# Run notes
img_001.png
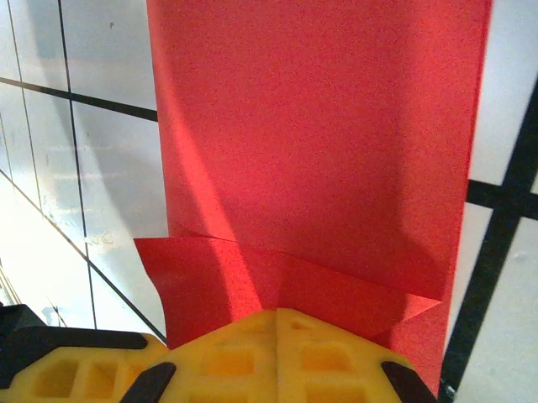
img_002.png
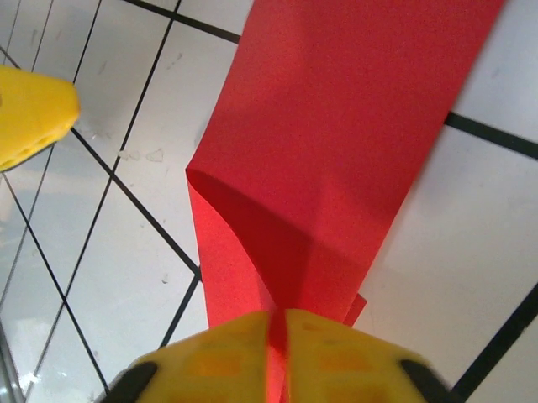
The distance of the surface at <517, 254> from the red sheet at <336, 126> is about 65 millimeters.
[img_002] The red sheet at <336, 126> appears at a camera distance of 116 millimeters.
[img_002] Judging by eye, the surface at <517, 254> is 83 millimeters from the camera.
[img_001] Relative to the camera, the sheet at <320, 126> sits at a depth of 72 millimeters.
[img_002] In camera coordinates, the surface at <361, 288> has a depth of 106 millimeters.
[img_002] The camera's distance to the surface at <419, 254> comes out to 97 millimeters.
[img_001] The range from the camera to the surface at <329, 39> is 68 millimeters.
